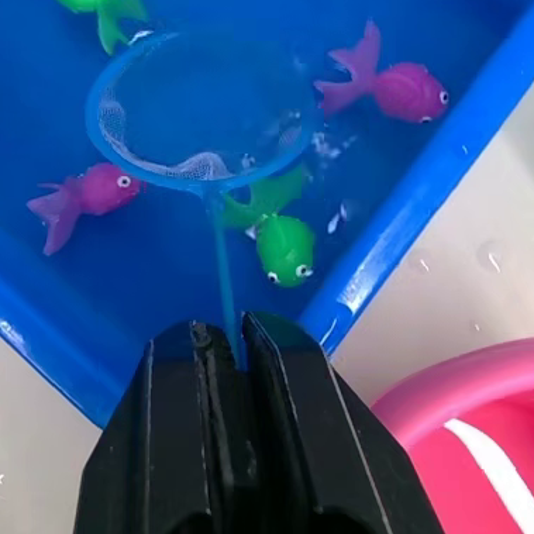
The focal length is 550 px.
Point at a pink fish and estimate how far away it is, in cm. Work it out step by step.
Position in the image: (409, 95)
Edges: (330, 52), (411, 122)
Size in the image = √((411 − 330)² + (122 − 52)²) = 107 px
True size ≈ 3.7 cm
Depth = focal length × true size ÷ size in the image = 550 × 3.7 ÷ 107 = 19.0 cm
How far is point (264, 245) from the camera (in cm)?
16.9
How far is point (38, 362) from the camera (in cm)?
12.3
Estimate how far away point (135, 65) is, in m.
0.188
